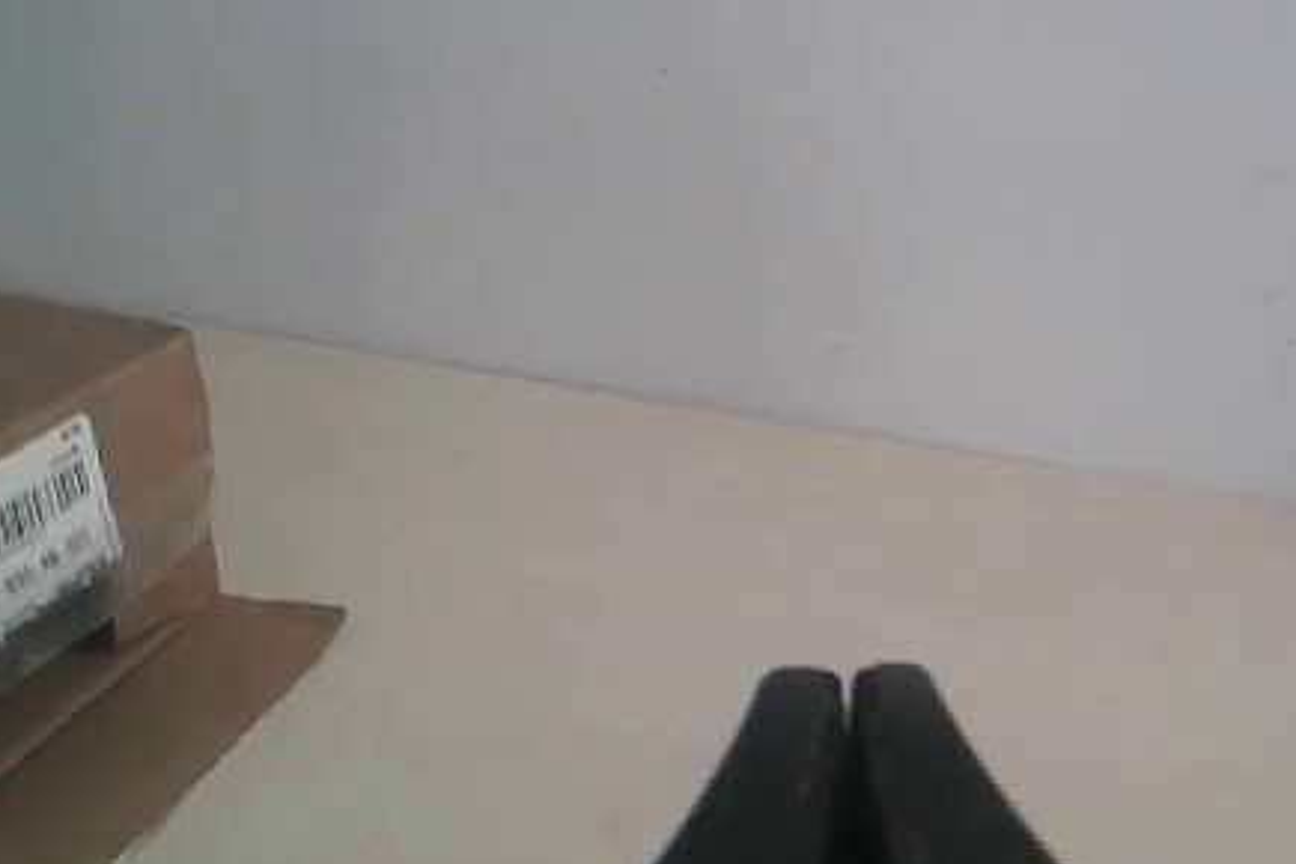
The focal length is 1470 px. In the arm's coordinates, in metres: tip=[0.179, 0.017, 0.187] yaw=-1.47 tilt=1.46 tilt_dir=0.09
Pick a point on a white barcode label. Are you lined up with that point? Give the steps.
White barcode label: pixel (22, 531)
Spot straight below the gripper: below the image
Error right in the image ≈ -0.213 m
Error up in the image ≈ 0.270 m
Image right, in the arm's axes = (cos(yaw), sin(yaw)) = (cos(-1.47), sin(-1.47)) = (0.101, -0.995)
Image up, in the arm's axes = (-sin(yaw), cos(yaw)) = (0.995, 0.101)
Move = error right * image right + error up * image up = -0.213 * (0.101, -0.995) + 0.270 * (0.995, 0.101) = (0.247, 0.239) m
Target = tip + move = (0.179, 0.017) + (0.247, 0.239) = (0.426, 0.256) m
Length of the move = sqrt(0.247^2 + 0.239^2) = 0.344 m
Lined up (within 0.02 m)? 0.344 >= 0.02, so no
